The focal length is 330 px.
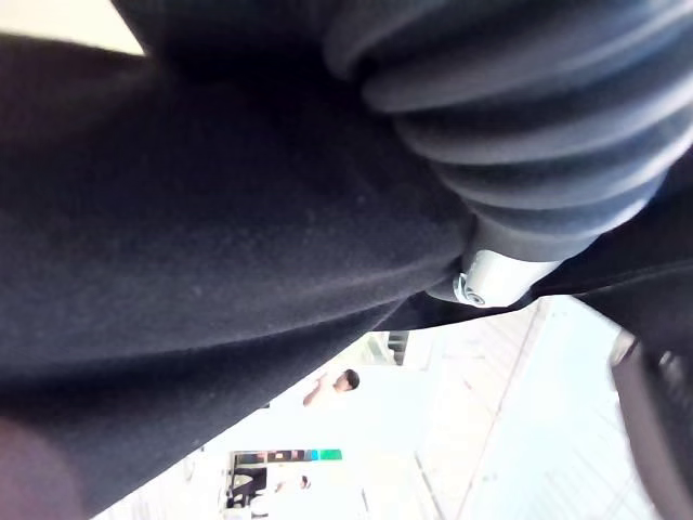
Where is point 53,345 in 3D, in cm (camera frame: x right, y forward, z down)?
(-6.4, 7.0, 1.6)

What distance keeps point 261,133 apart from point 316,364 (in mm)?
59

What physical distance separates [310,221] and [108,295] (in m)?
0.05

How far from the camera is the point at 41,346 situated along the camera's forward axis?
0.07m

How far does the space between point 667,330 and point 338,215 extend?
220 mm

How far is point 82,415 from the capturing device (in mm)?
62

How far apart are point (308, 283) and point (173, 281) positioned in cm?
3.2

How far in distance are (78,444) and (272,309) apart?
4.4cm

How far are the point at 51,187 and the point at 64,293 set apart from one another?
0.84 inches

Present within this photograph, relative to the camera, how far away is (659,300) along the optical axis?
0.18m

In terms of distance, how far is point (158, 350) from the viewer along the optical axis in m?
0.06

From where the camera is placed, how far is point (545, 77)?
44mm

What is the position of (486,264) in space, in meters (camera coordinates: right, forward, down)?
(0.034, 0.084, -0.001)

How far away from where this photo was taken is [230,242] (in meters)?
0.06

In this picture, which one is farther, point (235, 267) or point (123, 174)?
point (235, 267)

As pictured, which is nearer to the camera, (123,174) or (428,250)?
(123,174)

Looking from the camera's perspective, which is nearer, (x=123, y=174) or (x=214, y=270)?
(x=123, y=174)

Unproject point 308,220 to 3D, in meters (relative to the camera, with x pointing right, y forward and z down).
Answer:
(-0.009, 0.061, -0.009)

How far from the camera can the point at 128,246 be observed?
0.229 feet

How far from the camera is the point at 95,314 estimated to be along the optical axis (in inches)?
2.80

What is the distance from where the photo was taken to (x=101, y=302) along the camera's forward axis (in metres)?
0.07
